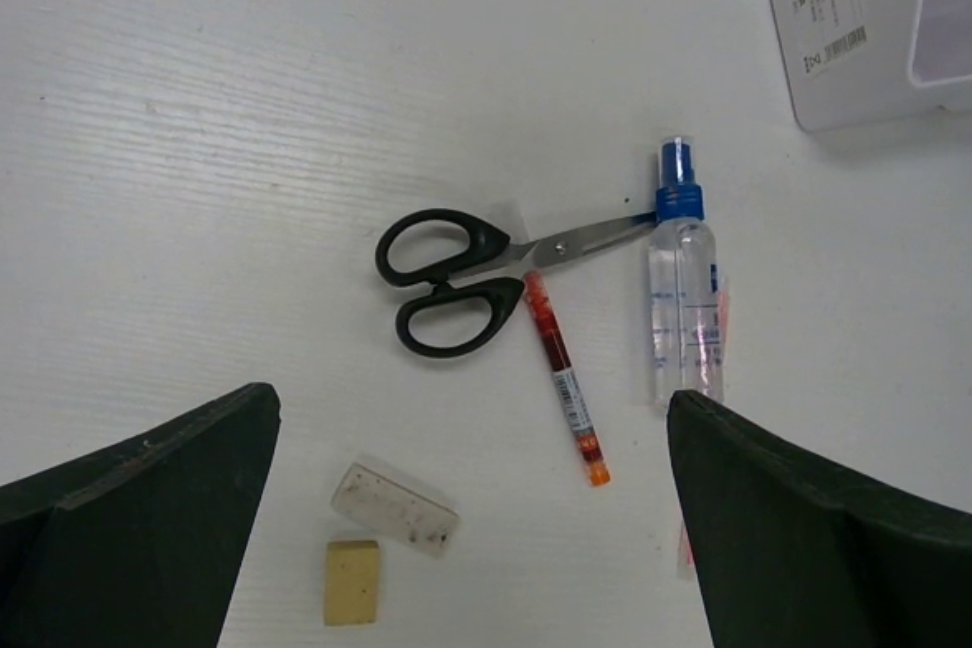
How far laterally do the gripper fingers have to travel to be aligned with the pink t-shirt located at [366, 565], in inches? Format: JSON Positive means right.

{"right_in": null}

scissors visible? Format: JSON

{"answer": true}

